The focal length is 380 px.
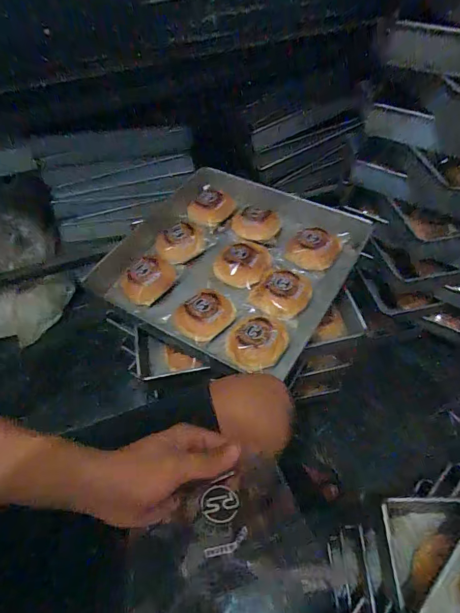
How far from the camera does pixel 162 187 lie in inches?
39.55

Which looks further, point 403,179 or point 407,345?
point 407,345

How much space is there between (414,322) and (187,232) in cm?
64.1

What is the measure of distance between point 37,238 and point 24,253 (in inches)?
2.52

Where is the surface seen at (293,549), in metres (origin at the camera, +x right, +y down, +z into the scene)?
(0.109, 0.416, 0.642)

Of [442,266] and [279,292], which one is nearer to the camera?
[279,292]

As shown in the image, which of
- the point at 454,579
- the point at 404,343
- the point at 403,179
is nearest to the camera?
the point at 454,579

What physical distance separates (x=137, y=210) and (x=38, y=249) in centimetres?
30.7

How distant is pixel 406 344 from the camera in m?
1.027

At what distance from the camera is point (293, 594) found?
59.5 centimetres

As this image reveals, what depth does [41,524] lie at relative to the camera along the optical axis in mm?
450

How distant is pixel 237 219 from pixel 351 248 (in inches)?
9.61

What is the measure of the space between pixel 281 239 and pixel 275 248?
0.030 metres

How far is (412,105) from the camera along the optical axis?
0.680 m

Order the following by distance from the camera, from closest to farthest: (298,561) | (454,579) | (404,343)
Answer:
(454,579)
(298,561)
(404,343)

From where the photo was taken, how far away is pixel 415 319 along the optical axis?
0.978 metres

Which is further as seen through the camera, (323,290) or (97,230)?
(97,230)

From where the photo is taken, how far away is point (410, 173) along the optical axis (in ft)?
2.573

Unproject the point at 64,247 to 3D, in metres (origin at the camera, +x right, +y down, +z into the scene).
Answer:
(-0.475, -0.170, 1.078)

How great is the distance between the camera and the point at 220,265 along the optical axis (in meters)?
0.726

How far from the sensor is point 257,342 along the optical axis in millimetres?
603

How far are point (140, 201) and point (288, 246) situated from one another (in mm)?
499

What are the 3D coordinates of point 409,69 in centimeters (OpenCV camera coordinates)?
(30.9, -40.7, 64.5)
